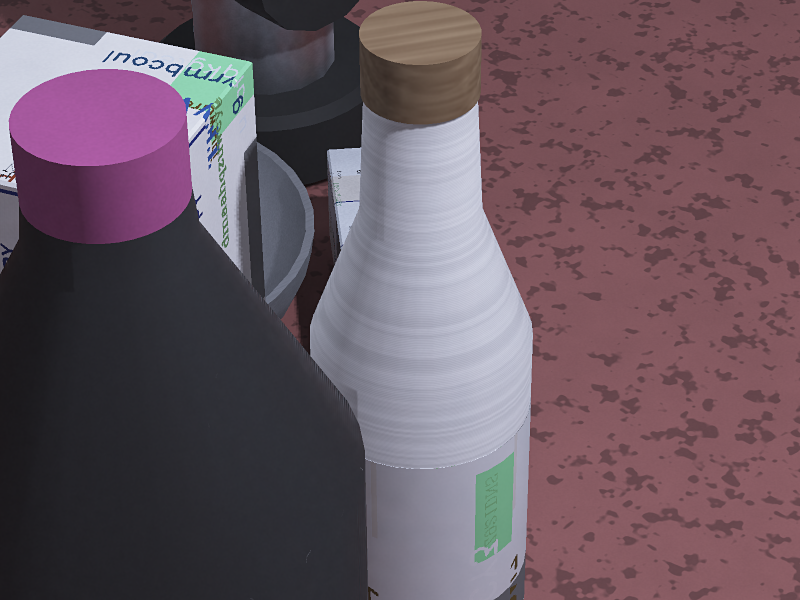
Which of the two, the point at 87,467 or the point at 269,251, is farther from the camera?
the point at 269,251

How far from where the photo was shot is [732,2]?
3.375ft

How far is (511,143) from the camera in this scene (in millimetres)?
942

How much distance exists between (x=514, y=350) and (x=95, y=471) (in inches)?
8.84

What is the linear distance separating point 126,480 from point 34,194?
0.052 metres

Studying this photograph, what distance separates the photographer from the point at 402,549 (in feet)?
2.080

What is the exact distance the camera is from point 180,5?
103.0 centimetres

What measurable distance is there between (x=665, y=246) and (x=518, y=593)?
250 millimetres

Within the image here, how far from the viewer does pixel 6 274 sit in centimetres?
41.1

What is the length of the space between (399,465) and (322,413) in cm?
18.6

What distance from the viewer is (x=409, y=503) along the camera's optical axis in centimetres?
62.3

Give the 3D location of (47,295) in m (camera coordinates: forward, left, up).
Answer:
(0.400, 0.061, 0.001)

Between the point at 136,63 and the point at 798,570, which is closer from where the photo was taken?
the point at 136,63

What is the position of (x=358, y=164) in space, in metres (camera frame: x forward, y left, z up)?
(0.860, 0.015, 0.050)

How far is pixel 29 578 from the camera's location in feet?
1.339

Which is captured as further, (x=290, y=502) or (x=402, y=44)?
(x=402, y=44)

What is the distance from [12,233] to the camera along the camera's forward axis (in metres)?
0.572

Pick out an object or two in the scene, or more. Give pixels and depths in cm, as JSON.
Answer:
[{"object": "bottle", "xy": [430, 323], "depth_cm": 59.5}]
